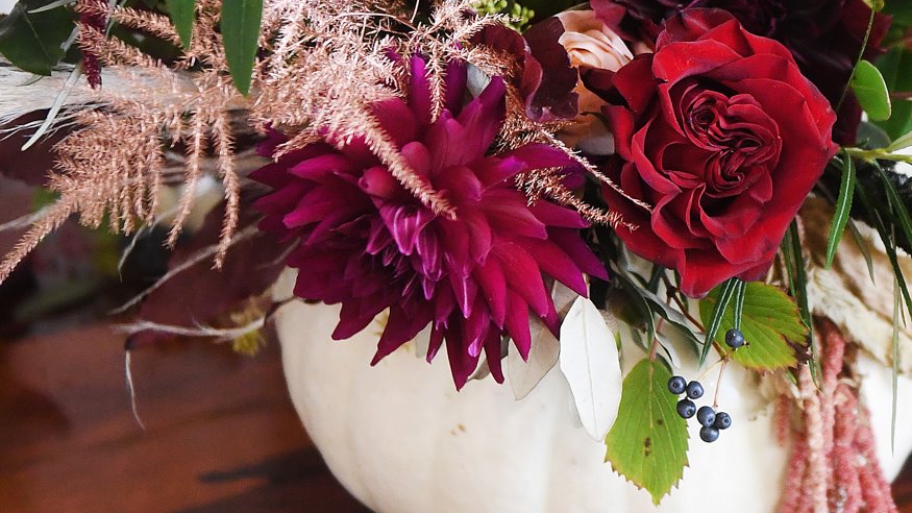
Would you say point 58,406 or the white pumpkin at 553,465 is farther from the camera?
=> Point 58,406.
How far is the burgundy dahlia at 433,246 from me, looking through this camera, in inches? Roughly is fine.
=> About 25 inches.
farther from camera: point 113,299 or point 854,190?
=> Point 113,299.
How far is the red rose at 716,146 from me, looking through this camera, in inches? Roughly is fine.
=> About 25 inches.
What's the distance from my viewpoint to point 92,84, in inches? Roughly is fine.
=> About 27 inches.
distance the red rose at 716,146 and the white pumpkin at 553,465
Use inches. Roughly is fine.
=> About 6 inches.
